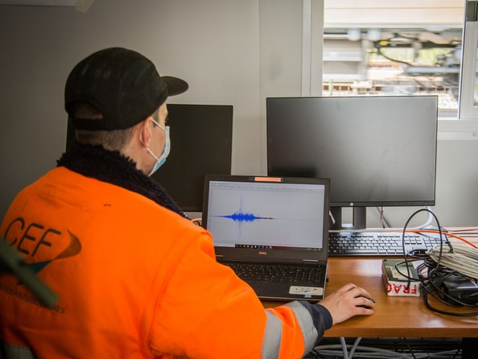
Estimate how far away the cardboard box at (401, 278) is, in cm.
138.7
